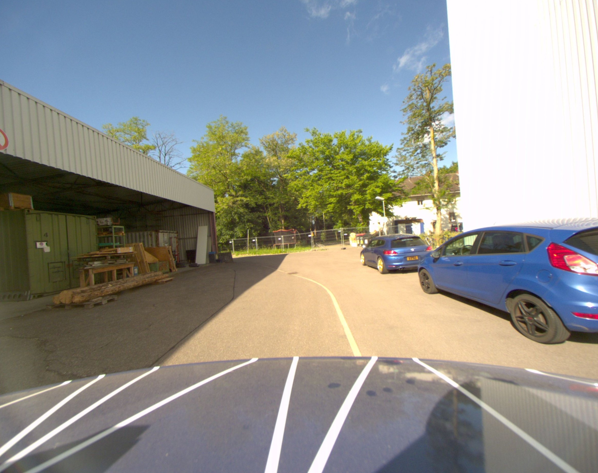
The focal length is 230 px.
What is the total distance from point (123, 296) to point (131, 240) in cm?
957

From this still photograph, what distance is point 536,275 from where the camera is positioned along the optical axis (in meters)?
2.75

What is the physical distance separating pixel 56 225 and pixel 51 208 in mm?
10485

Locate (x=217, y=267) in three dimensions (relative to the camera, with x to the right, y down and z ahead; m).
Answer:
(-5.36, 2.05, 15.15)

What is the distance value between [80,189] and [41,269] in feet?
23.9

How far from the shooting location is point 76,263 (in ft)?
26.9

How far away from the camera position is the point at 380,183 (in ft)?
87.2

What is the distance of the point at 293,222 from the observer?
40160mm

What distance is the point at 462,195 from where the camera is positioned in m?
10.8

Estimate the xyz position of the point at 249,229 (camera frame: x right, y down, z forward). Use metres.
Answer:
(-6.12, -0.91, 29.10)

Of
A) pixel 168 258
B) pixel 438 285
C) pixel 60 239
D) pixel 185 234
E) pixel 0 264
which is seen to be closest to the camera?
pixel 438 285

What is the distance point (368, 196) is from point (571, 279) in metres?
22.9

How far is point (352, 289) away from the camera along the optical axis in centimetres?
730

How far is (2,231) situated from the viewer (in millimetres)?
7303

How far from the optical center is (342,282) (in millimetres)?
8401

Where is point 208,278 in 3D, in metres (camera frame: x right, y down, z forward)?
(-4.18, 1.94, 10.66)

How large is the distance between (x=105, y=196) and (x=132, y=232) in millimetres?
2965

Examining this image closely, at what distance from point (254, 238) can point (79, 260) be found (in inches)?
882

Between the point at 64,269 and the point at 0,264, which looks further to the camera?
the point at 64,269

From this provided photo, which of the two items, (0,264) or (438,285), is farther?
(0,264)

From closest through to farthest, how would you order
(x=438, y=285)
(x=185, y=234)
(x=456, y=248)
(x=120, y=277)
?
(x=456, y=248) → (x=438, y=285) → (x=120, y=277) → (x=185, y=234)

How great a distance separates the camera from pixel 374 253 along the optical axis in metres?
9.04

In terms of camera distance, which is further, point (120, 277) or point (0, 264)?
point (120, 277)
